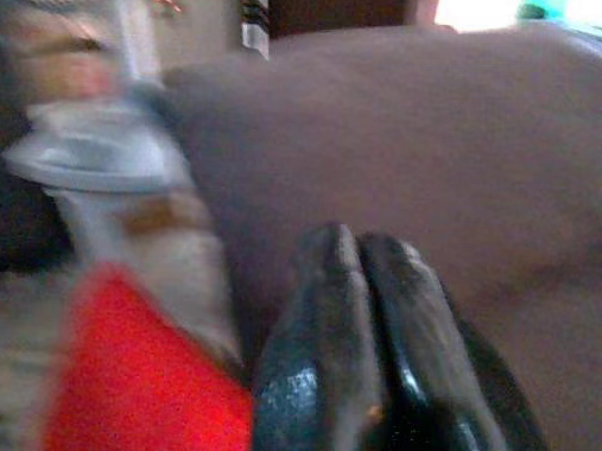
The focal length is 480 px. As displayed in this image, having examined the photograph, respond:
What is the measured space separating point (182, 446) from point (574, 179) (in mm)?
338

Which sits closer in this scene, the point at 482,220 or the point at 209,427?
the point at 209,427

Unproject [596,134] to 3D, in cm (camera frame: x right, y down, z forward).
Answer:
(24.7, -7.6, 40.1)

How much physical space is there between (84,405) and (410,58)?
1.109 ft

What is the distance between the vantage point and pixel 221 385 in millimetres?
285

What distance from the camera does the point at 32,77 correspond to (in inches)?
32.77

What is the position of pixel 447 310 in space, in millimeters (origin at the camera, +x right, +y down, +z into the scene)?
(20, 12, 66)

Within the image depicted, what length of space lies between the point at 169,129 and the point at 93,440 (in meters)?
0.223

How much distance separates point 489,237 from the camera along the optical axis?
323mm

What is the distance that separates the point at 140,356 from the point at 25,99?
68.4 centimetres

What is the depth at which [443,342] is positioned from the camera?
0.060m

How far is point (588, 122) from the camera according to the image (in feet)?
1.317

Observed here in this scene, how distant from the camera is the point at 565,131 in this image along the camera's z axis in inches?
15.06

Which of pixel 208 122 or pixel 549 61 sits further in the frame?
pixel 549 61

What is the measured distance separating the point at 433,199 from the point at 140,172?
40.2cm

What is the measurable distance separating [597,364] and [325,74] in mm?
257

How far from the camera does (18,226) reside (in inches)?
33.91

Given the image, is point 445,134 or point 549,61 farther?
point 549,61

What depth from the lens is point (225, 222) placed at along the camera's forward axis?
308mm

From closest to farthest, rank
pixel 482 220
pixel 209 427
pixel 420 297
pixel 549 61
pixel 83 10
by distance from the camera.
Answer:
pixel 420 297
pixel 209 427
pixel 482 220
pixel 549 61
pixel 83 10

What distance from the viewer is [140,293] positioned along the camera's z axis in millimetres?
380

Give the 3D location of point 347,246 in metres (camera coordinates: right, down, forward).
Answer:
(0.008, 0.003, 0.081)

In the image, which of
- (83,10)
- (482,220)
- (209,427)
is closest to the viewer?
(209,427)
